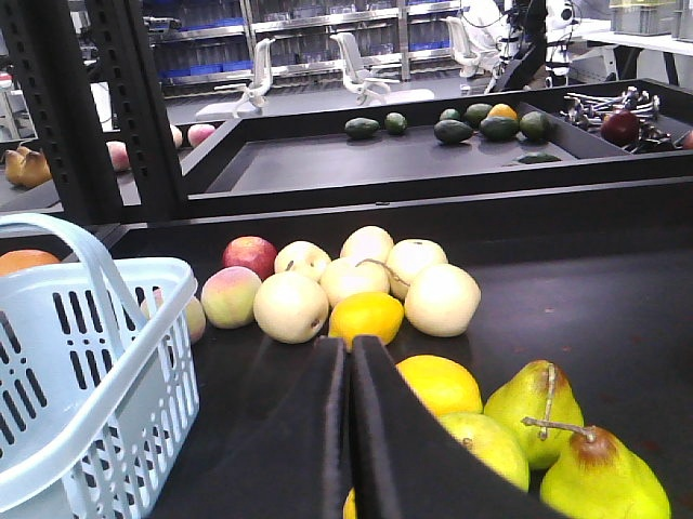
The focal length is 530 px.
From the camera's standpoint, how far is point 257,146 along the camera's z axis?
5.099ft

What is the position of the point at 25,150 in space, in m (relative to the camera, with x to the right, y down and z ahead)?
(-0.858, -0.252, 1.462)

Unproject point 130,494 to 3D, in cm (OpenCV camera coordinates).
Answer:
(-15.6, 18.4, 39.7)

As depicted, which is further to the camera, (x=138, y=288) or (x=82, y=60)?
(x=82, y=60)

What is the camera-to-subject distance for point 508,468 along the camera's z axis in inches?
14.06

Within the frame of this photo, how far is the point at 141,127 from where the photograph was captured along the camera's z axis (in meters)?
0.812

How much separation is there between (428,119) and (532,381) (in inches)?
49.71

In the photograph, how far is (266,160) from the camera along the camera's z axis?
4.574 feet

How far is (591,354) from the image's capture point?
554 mm

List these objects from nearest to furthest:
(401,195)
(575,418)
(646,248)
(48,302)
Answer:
(575,418)
(48,302)
(646,248)
(401,195)

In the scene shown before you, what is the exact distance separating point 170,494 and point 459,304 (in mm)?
328

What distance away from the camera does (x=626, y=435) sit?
0.453 metres

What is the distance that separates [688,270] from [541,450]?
1.398ft

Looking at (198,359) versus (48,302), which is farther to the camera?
(198,359)

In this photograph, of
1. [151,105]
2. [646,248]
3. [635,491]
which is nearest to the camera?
[635,491]

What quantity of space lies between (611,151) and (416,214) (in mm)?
488

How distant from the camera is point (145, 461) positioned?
40.9 centimetres

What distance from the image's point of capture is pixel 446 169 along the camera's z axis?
117.7cm

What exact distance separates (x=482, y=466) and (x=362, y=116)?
1.570m

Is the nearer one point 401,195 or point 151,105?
point 151,105

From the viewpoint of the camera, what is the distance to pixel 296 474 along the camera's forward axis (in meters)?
0.067

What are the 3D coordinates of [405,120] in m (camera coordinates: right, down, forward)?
(0.175, -0.349, 1.514)

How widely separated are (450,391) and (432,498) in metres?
0.405
